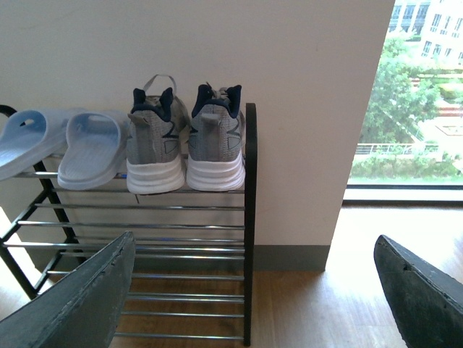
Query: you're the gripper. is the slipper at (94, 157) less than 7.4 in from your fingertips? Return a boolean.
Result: False
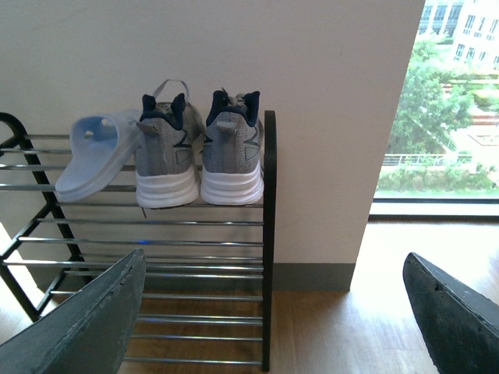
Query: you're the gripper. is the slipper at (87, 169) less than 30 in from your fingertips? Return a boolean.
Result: True
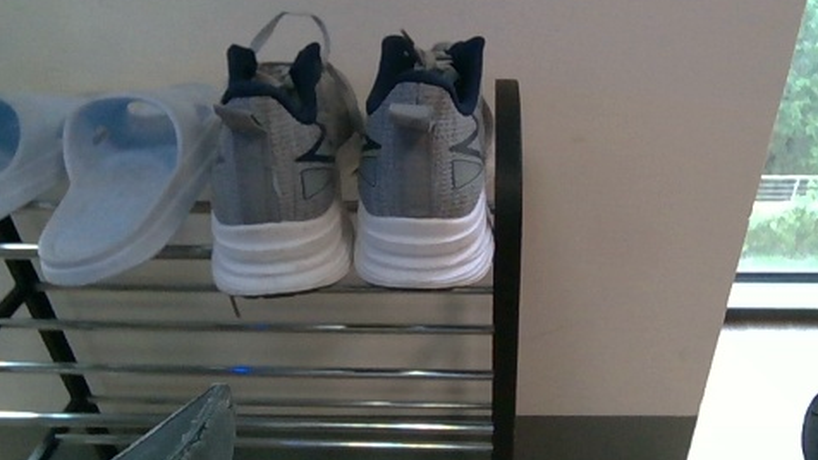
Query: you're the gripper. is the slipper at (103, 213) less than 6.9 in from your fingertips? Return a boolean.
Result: False
